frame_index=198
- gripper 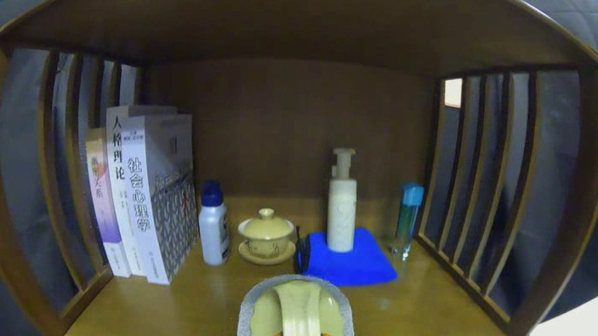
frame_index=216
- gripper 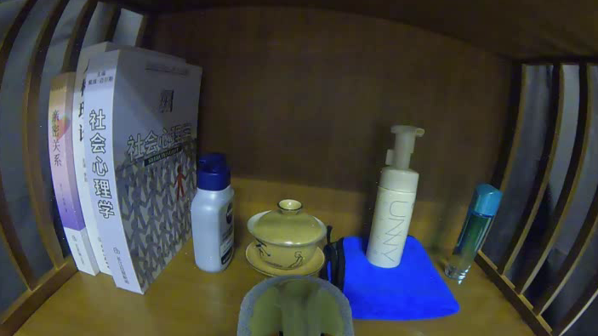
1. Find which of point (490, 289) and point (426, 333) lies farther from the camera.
point (490, 289)
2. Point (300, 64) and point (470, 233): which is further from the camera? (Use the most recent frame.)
point (300, 64)
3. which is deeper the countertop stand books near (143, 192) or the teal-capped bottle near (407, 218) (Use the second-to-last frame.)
the teal-capped bottle
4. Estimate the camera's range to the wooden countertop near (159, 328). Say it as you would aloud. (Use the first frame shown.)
twenty-three centimetres
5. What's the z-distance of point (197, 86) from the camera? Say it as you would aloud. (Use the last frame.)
thirty-one centimetres
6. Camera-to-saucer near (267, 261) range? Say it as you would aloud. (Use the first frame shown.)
thirty-eight centimetres
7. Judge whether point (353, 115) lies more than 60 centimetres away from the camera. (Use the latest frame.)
no
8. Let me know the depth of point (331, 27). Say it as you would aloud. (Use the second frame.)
thirty-one centimetres
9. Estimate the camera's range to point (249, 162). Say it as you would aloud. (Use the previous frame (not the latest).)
forty-seven centimetres
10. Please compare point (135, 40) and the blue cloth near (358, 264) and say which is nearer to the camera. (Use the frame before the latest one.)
point (135, 40)
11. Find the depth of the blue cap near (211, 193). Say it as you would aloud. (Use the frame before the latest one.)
thirty-six centimetres
